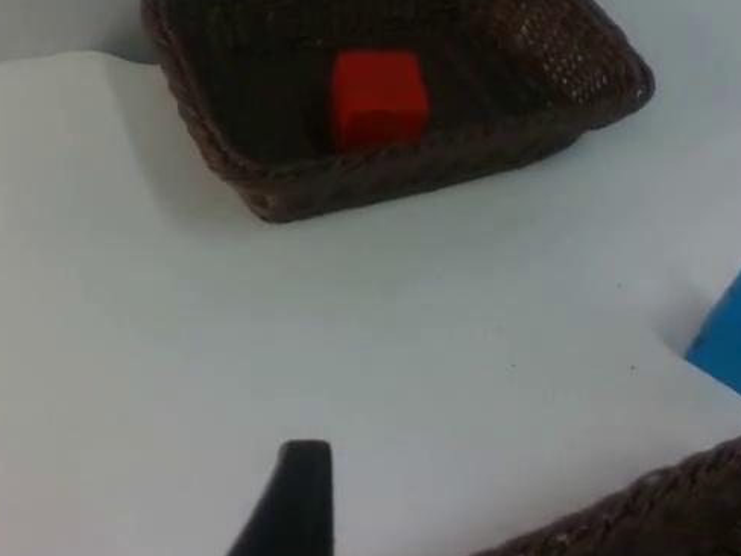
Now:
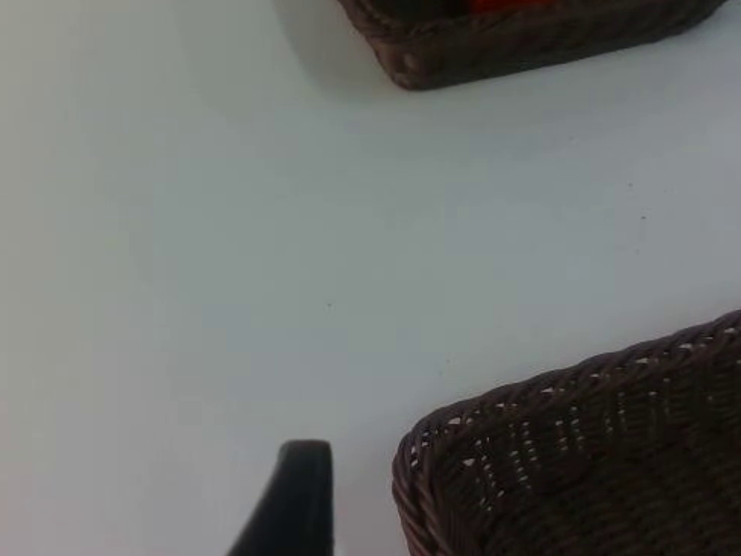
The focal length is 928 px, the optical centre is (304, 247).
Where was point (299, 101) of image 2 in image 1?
[153, 236]
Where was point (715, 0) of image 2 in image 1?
[579, 132]
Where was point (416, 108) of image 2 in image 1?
[280, 243]
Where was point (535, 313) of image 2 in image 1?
[406, 482]
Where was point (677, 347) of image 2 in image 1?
[554, 539]
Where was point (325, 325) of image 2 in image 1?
[178, 509]
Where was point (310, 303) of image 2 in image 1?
[162, 481]
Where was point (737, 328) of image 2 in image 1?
[612, 516]
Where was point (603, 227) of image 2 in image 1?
[474, 377]
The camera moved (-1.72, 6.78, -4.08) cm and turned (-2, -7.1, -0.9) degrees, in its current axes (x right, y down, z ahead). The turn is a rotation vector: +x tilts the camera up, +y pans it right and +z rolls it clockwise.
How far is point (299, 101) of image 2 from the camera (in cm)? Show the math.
Same point in image 1: (153, 236)
Lens distortion: small
Corrected for the turn = (153, 236) rotated by (2, 7.1, 0.9) degrees = (270, 202)
Disparity in y = 202 - 101 = 101 px
Pixels from centre = 202 - 247 = -45 px
Depth = (focal length * move down - pixels from centre * move ahead) / disparity = (928 * 6.78 - (-45) * (-4.08)) / 101 = (6291.84 - 183.6) / 101 = 6108.24 / 101 = 60.5 cm
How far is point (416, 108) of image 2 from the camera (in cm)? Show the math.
Same point in image 1: (280, 243)
Lens distortion: small
Corrected for the turn = (280, 243) rotated by (2, 7.1, 0.9) degrees = (396, 211)
Disparity in y = 211 - 108 = 103 px
Pixels from centre = 211 - 247 = -36 px
Depth = (focal length * move down - pixels from centre * move ahead) / disparity = (928 * 6.78 - (-36) * (-4.08)) / 103 = (6291.84 - 146.88) / 103 = 6144.96 / 103 = 59.7 cm
